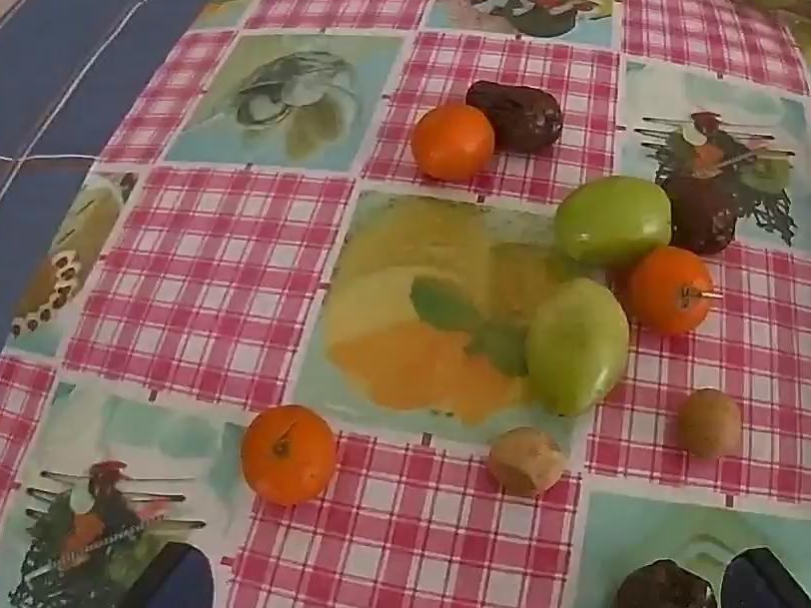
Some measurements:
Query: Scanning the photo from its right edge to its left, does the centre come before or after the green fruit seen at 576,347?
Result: After.
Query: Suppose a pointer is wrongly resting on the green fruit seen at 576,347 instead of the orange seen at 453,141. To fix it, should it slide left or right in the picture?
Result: Left.
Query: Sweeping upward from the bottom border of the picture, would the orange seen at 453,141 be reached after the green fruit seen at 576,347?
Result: Yes.
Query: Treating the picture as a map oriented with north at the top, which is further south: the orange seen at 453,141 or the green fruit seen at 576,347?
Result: The green fruit.
